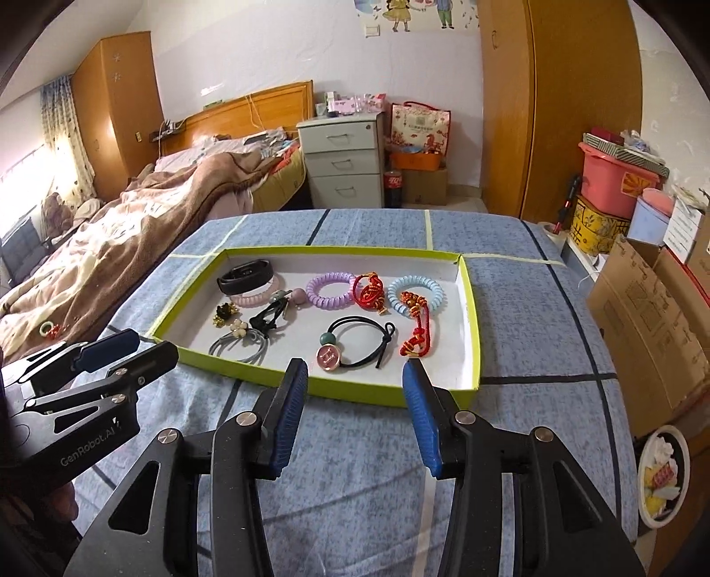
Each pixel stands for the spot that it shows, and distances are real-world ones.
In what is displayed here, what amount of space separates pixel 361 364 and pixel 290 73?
1.905 m

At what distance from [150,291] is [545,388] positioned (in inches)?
18.62

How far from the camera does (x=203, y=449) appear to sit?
66 mm

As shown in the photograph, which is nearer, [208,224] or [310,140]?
[208,224]

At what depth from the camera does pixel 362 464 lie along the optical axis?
0.150 m

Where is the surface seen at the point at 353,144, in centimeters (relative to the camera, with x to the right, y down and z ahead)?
(-0.1, -73.0, 115.8)

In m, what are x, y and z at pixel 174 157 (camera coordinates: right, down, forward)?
(-1.309, -1.029, 1.490)

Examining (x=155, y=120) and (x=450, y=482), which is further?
(x=155, y=120)

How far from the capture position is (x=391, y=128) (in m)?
1.332

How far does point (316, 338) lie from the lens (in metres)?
0.230

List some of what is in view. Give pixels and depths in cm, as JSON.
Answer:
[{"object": "pink charm", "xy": [328, 358], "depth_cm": 20.4}]

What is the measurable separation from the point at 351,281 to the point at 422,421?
7.77 inches

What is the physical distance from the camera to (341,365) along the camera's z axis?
0.204 metres

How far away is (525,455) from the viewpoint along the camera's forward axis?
6.0 cm

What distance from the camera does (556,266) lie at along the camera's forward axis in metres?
0.269

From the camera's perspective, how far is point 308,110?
1.368 m

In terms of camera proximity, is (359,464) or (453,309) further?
(453,309)

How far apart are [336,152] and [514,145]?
82.6 cm
